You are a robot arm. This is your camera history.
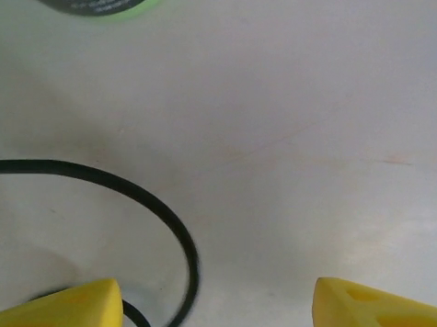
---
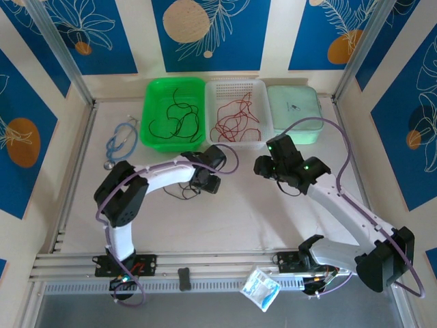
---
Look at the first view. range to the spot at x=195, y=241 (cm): 10.5
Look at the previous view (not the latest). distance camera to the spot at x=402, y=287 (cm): 10.8
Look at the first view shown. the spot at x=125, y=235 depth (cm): 10.4
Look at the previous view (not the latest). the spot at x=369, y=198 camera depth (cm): 10.3
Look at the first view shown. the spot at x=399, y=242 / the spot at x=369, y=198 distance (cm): 1.6
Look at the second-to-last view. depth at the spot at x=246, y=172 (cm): 10.1
